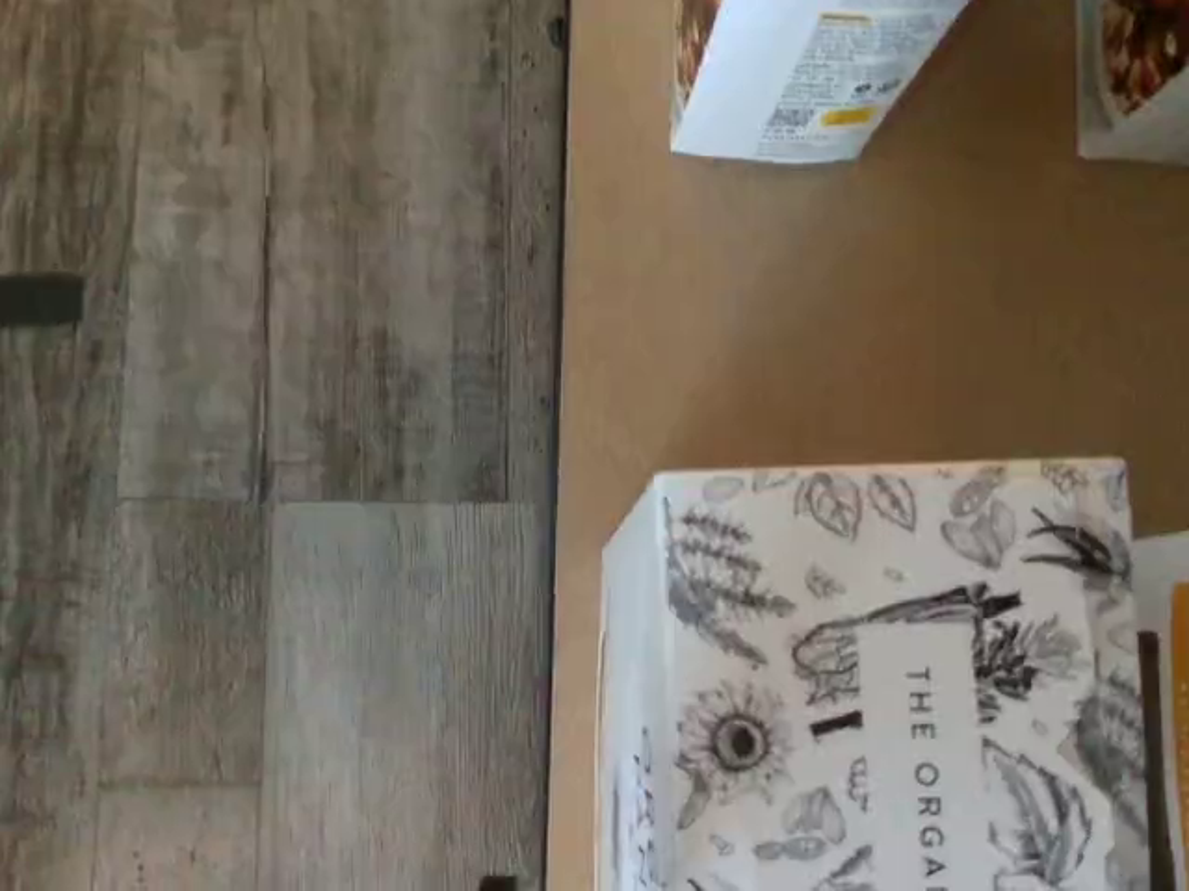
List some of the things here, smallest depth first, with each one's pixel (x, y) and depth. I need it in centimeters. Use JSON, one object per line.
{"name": "white patterned box", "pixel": [859, 678], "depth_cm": 14.3}
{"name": "orange and white box", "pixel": [758, 80], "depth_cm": 29.1}
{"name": "orange and white box", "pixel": [1134, 54], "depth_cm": 31.7}

